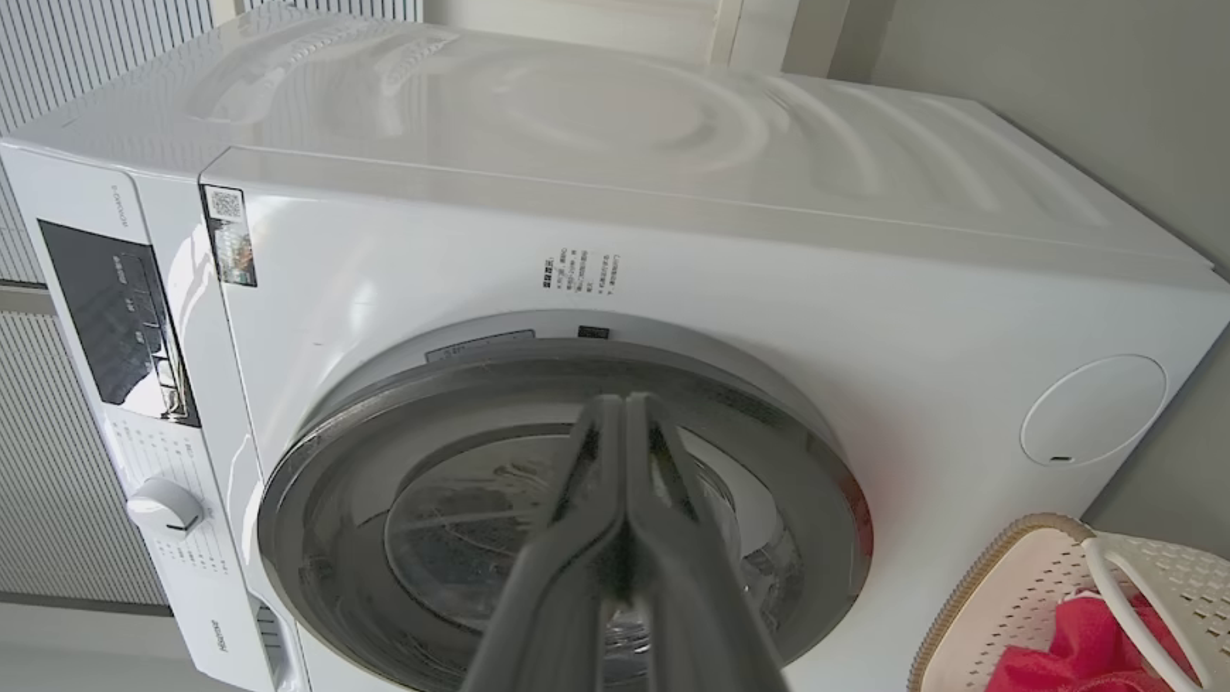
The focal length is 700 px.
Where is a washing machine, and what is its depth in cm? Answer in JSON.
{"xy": [406, 231], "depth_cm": 40.5}
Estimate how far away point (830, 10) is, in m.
1.05
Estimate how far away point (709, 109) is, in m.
0.61
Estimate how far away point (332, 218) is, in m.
0.40
